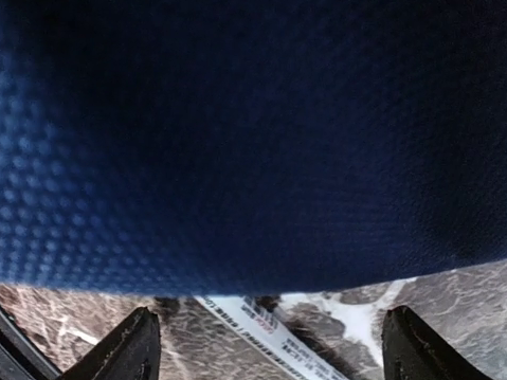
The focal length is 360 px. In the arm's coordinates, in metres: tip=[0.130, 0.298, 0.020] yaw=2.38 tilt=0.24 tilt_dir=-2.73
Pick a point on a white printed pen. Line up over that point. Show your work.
White printed pen: at (283, 338)
Spot straight below the gripper: (269, 305)
Offset right in the picture ≈ 0.003 m
Offset up in the picture ≈ -0.014 m
Picture right, in the arm's axes = (cos(yaw), sin(yaw)) = (cos(2.38), sin(2.38)) = (-0.724, 0.690)
Picture up, in the arm's axes = (-sin(yaw), cos(yaw)) = (-0.690, -0.724)
Move = offset right × picture right + offset up × picture up = 0.003 × (-0.724, 0.690) + (-0.014) × (-0.690, -0.724) = (0.007, 0.012) m
Target = tip + move = (0.130, 0.298) + (0.007, 0.012) = (0.137, 0.310) m
Distance to move = √(0.007² + 0.012²) = 0.014 m
Lined up already (within 0.02 m)? 0.014 < 0.02, so yes
